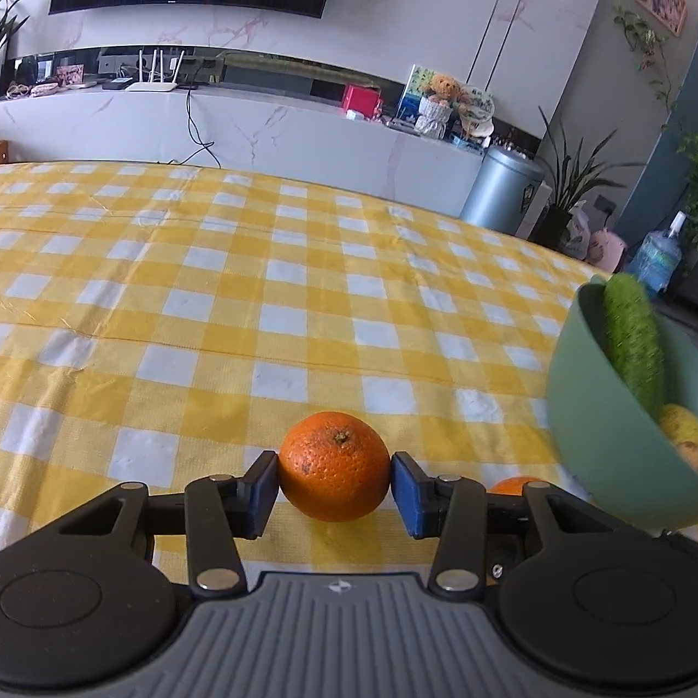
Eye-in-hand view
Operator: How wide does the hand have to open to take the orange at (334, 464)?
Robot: 4.0 cm
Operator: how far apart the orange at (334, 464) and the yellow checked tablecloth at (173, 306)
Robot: 16.8 cm
